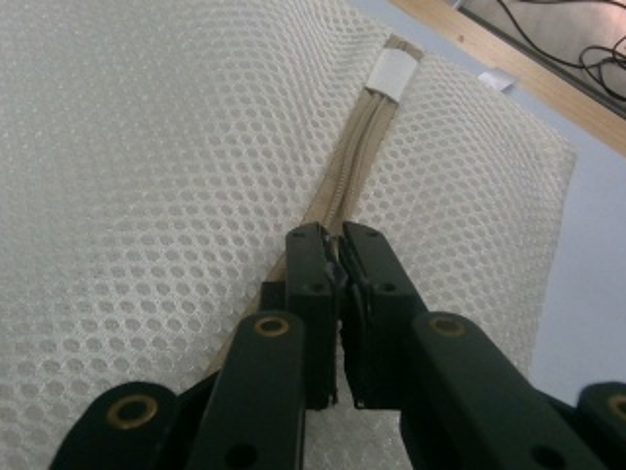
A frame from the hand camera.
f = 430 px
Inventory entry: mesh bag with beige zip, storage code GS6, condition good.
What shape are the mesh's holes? Small and roughly oval
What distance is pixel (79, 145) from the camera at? About 110 mm.
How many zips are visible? Just one
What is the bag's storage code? The bag's storage code is GS6.
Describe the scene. A black gripper is positioned over a white mesh fabric item with a beige zip running diagonally across it. The fabric lies on a pale surface, with a wooden edge and some black cables at the top right.
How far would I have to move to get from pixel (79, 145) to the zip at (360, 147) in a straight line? About 82 mm.
